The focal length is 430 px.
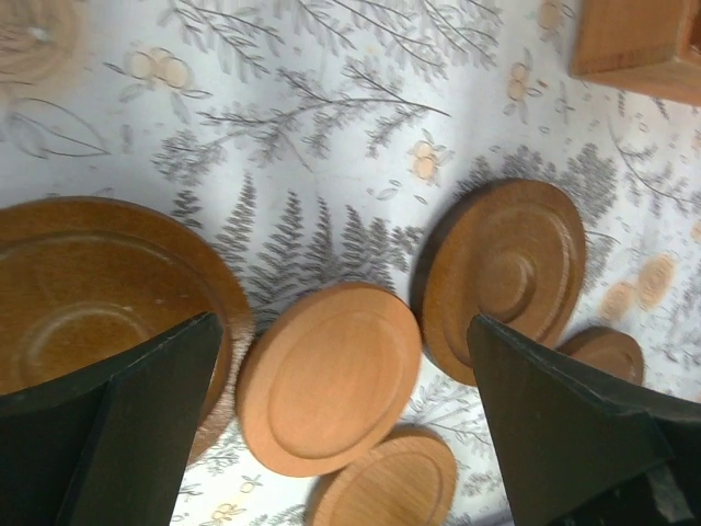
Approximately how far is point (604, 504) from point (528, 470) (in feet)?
0.096

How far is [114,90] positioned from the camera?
0.432 feet

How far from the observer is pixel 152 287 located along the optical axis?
5.61 inches

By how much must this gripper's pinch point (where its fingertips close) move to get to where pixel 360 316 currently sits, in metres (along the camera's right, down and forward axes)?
(0.007, 0.002, 0.035)

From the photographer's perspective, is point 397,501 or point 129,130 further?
point 397,501

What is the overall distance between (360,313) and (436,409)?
8.5cm

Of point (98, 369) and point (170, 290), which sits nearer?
point (98, 369)

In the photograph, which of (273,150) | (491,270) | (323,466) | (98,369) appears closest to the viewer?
(98,369)

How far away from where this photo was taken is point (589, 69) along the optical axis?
0.666ft

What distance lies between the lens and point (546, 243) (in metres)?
0.220

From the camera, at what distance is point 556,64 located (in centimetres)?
20.6

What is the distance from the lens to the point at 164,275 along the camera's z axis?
14.3 centimetres

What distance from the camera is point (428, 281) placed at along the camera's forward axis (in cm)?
19.2

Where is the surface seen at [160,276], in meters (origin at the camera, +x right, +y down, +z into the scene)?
(-0.065, 0.003, 0.143)

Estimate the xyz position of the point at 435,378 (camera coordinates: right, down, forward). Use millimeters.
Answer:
(44, 58, 225)

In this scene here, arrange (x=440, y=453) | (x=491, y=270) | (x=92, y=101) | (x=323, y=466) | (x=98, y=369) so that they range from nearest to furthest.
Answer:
(x=98, y=369) → (x=92, y=101) → (x=323, y=466) → (x=491, y=270) → (x=440, y=453)

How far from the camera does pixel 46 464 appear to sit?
6.4 centimetres

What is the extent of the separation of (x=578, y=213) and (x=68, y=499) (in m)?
0.236

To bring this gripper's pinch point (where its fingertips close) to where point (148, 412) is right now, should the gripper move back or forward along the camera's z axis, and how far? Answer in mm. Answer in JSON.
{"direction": "back", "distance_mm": 53}

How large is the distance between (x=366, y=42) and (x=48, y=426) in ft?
0.516

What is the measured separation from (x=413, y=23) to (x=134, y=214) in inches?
5.06

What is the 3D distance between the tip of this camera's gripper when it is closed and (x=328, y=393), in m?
0.048

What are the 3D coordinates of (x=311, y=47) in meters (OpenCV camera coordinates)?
(-0.015, -0.081, 0.154)

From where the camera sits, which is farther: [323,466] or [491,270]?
[491,270]

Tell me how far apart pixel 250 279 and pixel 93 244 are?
0.181 ft

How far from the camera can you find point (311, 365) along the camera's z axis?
0.172 meters

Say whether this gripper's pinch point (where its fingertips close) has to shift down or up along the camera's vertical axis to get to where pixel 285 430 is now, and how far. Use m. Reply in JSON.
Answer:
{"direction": "down", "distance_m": 0.046}
